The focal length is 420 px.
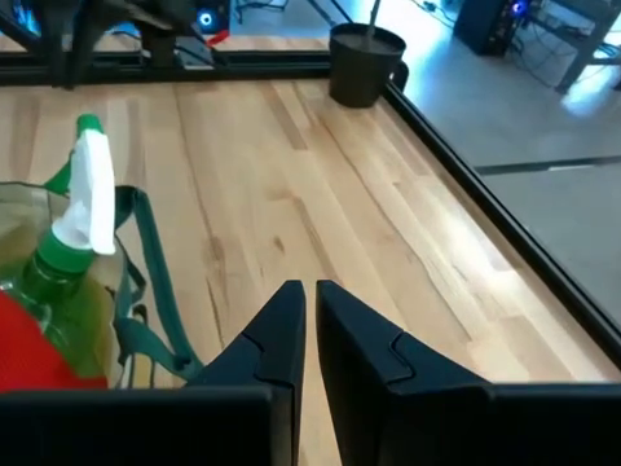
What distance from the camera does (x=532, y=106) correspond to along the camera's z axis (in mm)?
2768

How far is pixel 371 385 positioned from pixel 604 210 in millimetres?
2477

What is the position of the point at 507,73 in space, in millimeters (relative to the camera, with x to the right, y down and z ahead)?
(1395, -1137, 3093)

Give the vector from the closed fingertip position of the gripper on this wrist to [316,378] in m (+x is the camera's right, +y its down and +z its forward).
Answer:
(0.002, 0.104, 0.246)

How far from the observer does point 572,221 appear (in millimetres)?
2008

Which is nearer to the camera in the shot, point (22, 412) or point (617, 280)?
point (22, 412)

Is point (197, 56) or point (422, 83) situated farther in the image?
point (422, 83)

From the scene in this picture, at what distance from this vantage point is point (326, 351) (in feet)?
0.305

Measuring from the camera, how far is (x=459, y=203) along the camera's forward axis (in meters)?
0.558

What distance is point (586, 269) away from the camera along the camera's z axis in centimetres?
180.4

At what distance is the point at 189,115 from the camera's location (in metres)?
0.596

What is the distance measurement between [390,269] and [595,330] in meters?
0.208

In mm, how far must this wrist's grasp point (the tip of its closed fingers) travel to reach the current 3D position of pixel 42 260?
192

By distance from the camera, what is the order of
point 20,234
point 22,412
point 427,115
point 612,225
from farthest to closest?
point 427,115
point 612,225
point 20,234
point 22,412

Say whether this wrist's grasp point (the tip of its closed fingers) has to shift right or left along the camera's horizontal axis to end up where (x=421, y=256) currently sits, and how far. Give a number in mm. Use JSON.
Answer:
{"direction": "right", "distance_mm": 119}

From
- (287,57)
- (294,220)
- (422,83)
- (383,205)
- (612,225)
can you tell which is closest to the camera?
(294,220)

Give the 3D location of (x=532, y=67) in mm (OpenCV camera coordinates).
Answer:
(1614, -1207, 3191)

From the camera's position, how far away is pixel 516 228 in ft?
1.700

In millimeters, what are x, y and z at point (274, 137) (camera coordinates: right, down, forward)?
(-51, -134, 592)

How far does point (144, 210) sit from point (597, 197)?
244.5 cm

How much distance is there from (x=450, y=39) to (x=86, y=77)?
337.7 cm

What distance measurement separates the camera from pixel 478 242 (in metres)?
0.511

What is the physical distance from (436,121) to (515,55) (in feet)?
4.536

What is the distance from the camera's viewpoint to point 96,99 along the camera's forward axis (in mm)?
585

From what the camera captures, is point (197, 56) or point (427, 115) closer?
point (197, 56)

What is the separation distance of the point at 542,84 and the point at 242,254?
10.732 ft

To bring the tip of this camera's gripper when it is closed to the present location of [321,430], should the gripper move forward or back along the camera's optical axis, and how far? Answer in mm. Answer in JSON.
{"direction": "forward", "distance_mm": 218}
